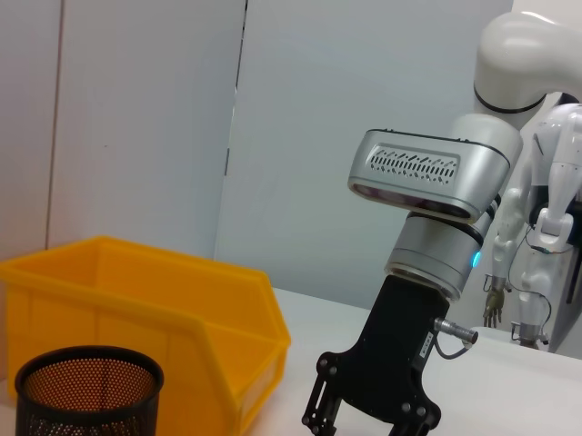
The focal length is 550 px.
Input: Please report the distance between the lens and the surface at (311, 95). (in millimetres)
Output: 859 millimetres
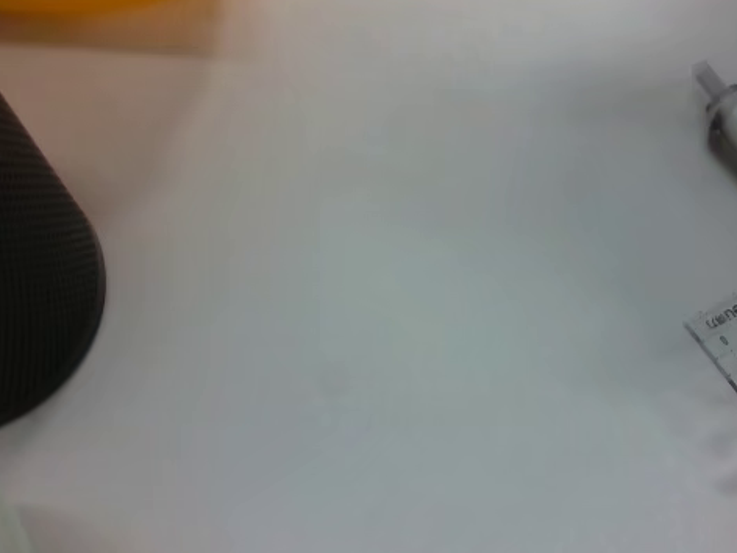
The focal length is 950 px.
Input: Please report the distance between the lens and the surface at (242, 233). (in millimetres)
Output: 262 millimetres
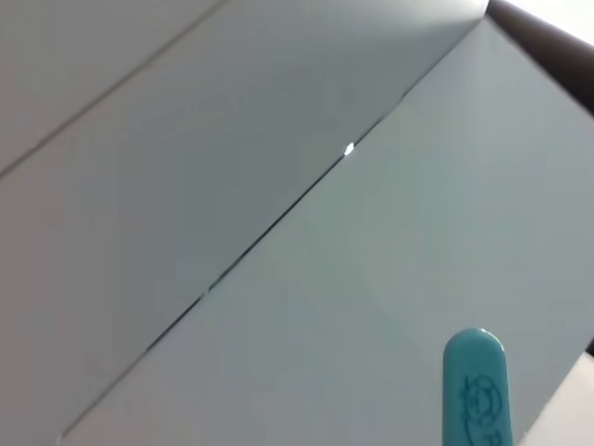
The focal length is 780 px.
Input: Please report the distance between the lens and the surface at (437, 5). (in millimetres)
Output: 957 millimetres
